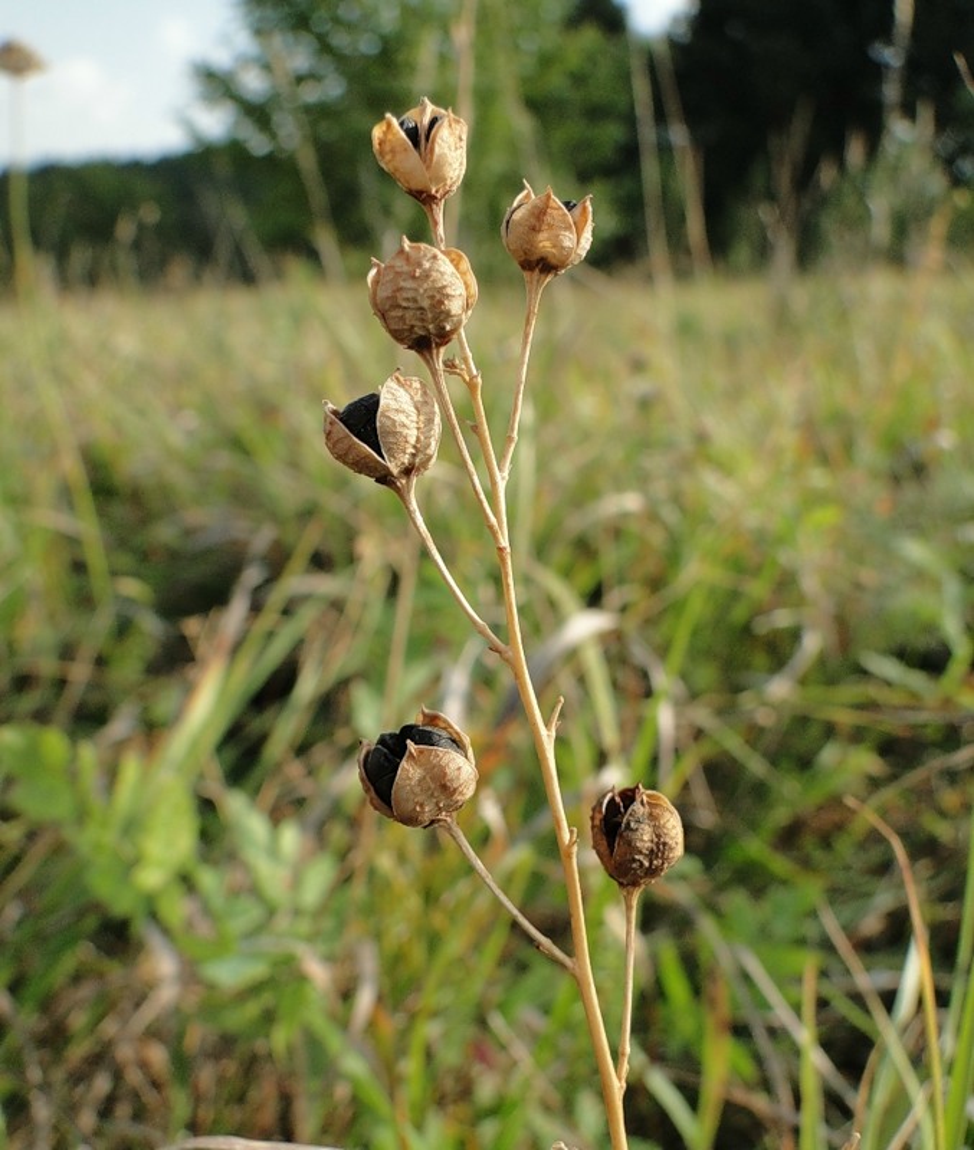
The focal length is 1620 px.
### How far are the slender side branch @ x=627, y=985 and the pale tan capsule @ x=419, y=771 from each other?
2.1 cm.

### Guess how far the dried plant stem @ x=522, y=364 is from the lens.
10.7 cm.

### Please compute the straight-line distance between the black seed inside capsule @ x=396, y=752 and the dried plant stem @ x=522, y=364.
2.7 cm.

